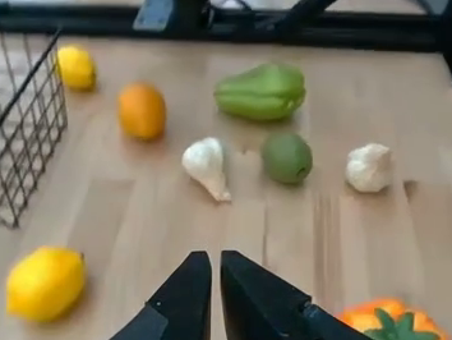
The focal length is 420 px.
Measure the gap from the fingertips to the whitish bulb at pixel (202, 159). About 31.9 centimetres from the whitish bulb at pixel (202, 159).
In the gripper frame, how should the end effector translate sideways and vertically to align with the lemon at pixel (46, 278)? In the end effector's frame, pointing the fingers straight at the lemon at pixel (46, 278) calls for a shift of 11.2 centimetres to the left and 11.3 centimetres down.
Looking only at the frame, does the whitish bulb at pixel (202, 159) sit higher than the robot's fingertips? Yes.
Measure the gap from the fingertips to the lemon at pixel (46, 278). About 24.9 centimetres from the lemon at pixel (46, 278).
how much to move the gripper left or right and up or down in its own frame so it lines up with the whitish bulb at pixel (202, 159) To line the gripper up with the whitish bulb at pixel (202, 159) in its own frame, it should move 1.8 centimetres to the right and 4.6 centimetres down.
